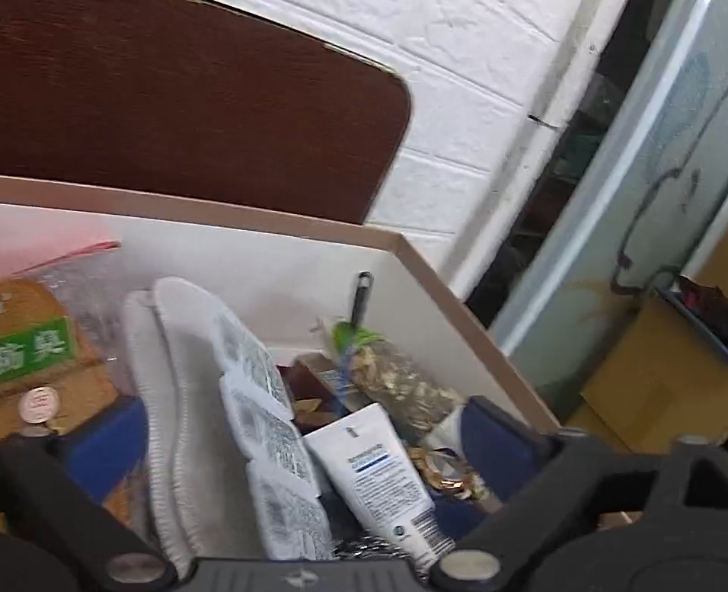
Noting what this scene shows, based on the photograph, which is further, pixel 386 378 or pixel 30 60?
pixel 386 378

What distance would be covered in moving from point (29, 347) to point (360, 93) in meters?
0.237

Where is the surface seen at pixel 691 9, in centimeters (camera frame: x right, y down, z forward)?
(40.7, -33.2, 53.7)

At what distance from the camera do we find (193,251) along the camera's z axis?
30.9 centimetres

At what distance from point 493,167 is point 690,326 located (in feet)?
2.192

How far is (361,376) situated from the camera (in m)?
0.320

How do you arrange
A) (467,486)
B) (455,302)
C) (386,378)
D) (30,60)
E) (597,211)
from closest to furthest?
(30,60) < (467,486) < (386,378) < (455,302) < (597,211)

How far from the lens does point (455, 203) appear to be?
0.536 metres

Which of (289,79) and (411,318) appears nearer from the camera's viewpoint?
(289,79)

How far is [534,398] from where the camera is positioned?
319 mm

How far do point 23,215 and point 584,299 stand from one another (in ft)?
2.747

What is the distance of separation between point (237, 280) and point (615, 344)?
3.148 ft

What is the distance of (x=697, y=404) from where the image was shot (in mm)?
936

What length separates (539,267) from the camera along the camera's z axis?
685 mm

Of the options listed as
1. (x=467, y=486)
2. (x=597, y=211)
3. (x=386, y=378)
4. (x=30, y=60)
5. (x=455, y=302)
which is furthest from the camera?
(x=597, y=211)

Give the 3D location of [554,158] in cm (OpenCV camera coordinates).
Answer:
(21.6, -15.0, 59.8)

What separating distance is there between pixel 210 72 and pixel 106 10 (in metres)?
0.066

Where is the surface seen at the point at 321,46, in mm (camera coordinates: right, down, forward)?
(-22, -139, 296)

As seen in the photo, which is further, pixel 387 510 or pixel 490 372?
pixel 490 372

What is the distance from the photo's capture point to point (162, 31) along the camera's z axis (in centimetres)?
24.0

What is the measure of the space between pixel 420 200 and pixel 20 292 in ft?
1.177

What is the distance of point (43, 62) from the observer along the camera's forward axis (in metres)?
0.214

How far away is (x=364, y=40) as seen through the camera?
14.25 inches
